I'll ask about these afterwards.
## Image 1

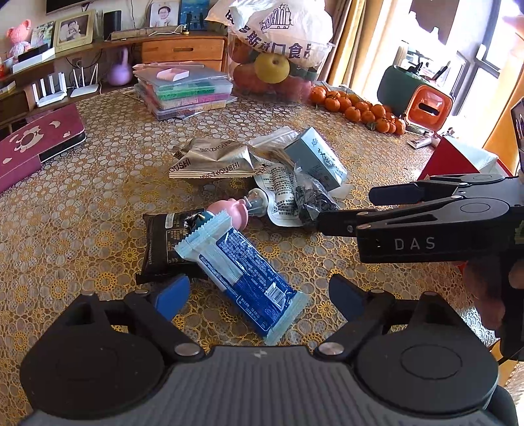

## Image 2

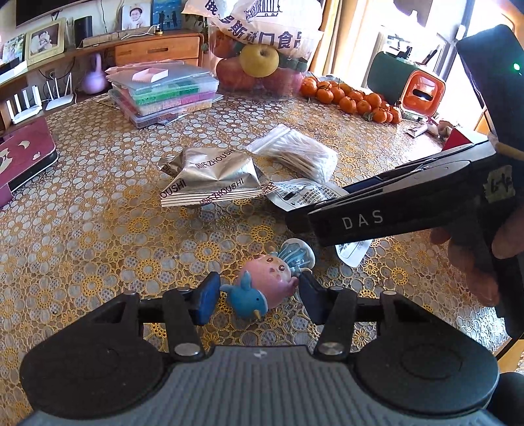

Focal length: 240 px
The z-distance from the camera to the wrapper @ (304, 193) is 0.213 meters.
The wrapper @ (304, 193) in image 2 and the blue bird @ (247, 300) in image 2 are 0.116 meters apart.
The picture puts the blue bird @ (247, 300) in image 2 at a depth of 0.131 meters.
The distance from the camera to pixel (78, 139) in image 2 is 0.270 meters.
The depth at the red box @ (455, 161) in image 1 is 0.238 meters.
